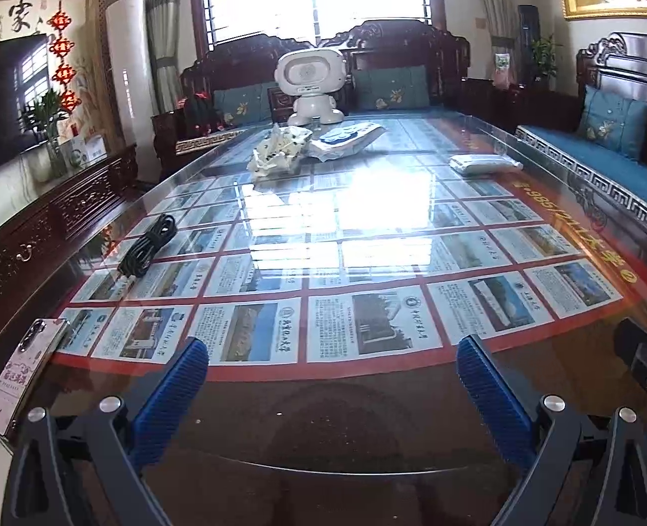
From the camera's viewpoint, the farther of the white tissue pack located at (481, 164) and the point at (231, 430) is the white tissue pack located at (481, 164).
Between the crumpled white wrapper located at (276, 151) and the point at (448, 239), the one more in the foreground is the point at (448, 239).
Between the point at (142, 339) and the crumpled white wrapper located at (276, 151), the distance is 44 centimetres.
Seen from the camera, the white robot toy located at (312, 85) lies further off than the point at (142, 339) by about 75 centimetres.
Measured from the camera, the point at (345, 248) is 33 centimetres away.
